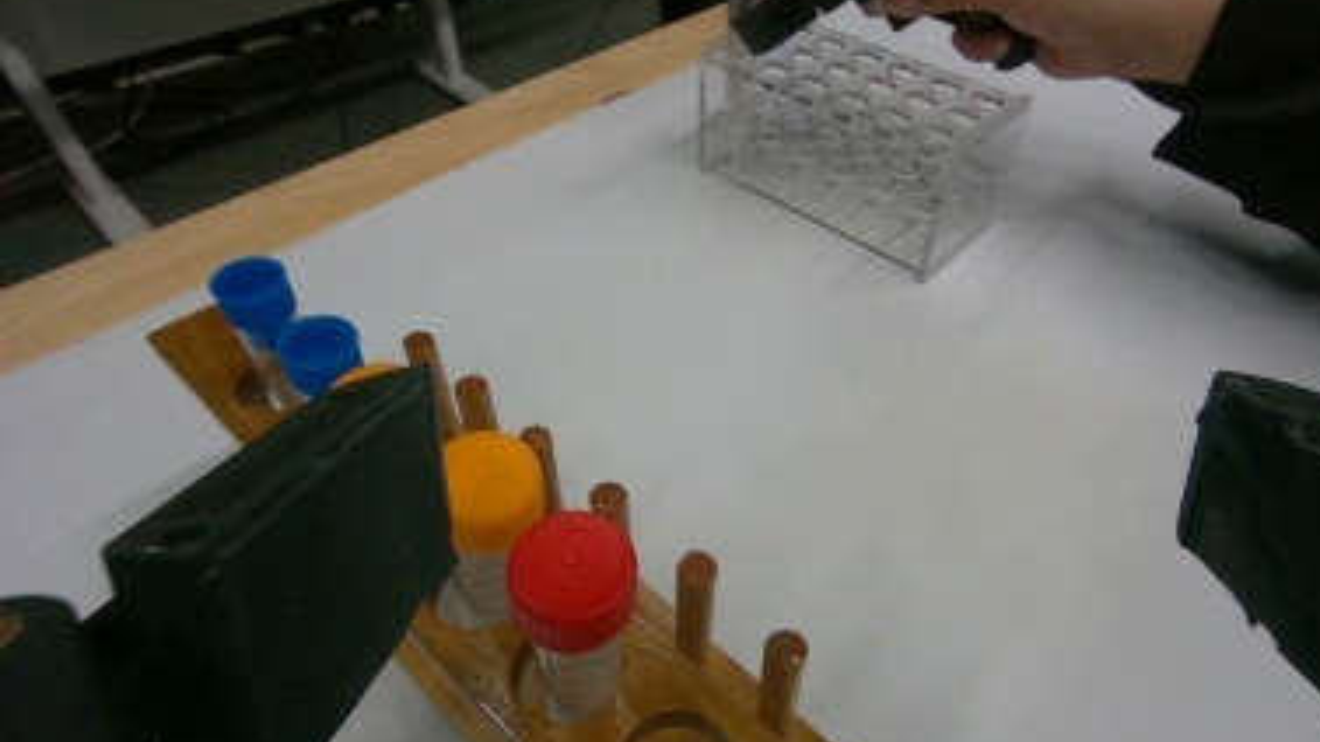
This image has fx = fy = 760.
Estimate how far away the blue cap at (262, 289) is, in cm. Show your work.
Real span: about 1.6 cm
Edge pixels: (229, 313), (286, 272)
Apparent span = sqrt((286 - 229)^2 + (313 - 272)^2) = 70 px
Depth = focal length * real span / apparent span = 760 * 1.6 / 70 = 17.4 cm
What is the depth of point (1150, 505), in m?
0.293
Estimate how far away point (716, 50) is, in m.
0.403
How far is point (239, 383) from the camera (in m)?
0.206
